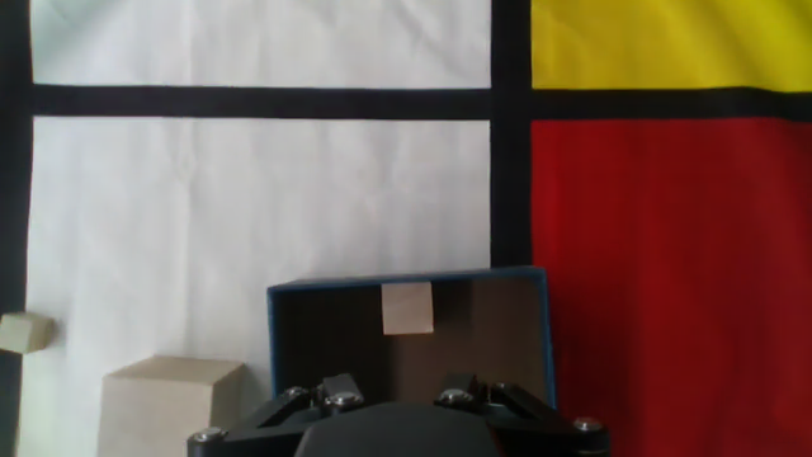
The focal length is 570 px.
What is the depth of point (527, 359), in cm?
34.3
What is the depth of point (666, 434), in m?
0.345
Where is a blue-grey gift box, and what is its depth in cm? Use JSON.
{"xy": [291, 333], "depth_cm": 33.5}
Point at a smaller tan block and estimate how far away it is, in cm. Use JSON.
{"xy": [23, 333], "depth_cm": 33.9}
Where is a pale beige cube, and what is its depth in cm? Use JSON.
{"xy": [171, 400], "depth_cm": 28.9}
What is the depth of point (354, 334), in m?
0.342
